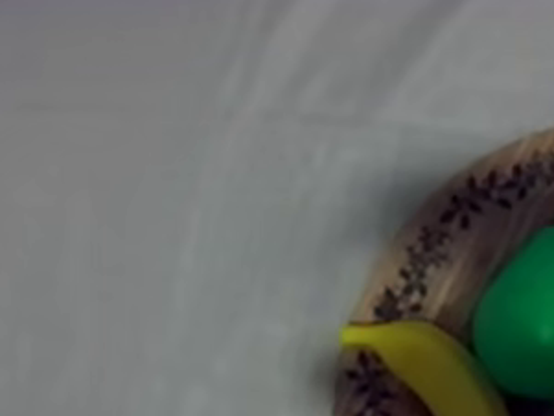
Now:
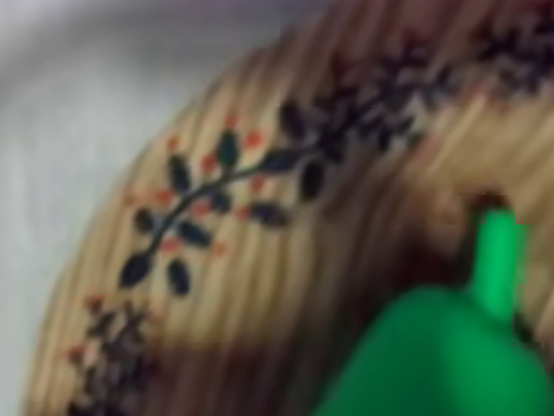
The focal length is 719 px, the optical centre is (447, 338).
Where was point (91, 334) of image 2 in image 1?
[420, 240]
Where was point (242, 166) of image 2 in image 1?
[497, 184]
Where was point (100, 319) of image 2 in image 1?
[426, 235]
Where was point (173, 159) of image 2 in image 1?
[470, 178]
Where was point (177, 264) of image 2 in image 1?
[465, 217]
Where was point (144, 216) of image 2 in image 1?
[455, 197]
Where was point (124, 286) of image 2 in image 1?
[440, 222]
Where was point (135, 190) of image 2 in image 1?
[452, 187]
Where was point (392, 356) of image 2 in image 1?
[548, 235]
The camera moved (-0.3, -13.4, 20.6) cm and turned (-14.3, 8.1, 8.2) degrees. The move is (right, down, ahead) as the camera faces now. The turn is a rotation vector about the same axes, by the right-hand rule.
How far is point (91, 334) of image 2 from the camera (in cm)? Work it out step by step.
Match in image 1: (420, 240)
Lens distortion: too large to triangulate
Depth ~ 13.9 cm
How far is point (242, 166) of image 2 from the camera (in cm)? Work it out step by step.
Match in image 1: (497, 184)
Lens distortion: too large to triangulate
Depth ~ 12.8 cm
